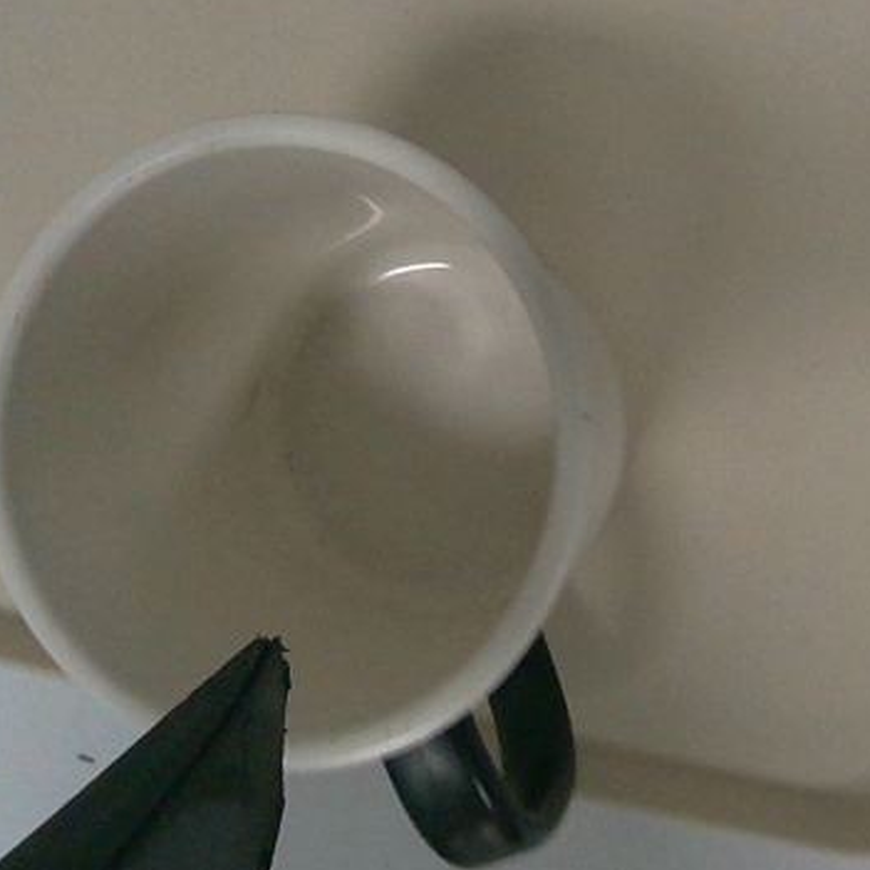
Prompt: Robot self-check: advance 8.2 cm in gripper direction; still short of the empty mug at (308,439)?
A. No
B. Yes
Response: B.

Prompt: How far are the pincers' tips from the handle at (489,777)?
A. 16.0 cm
B. 5.0 cm
C. 7.3 cm
D. 10.8 cm
Response: C.

Prompt: For this frame, decide whether the end effector is aligned with the empty mug at (308,439) to within 4.4 cm.
A. Yes
B. No
Response: B.

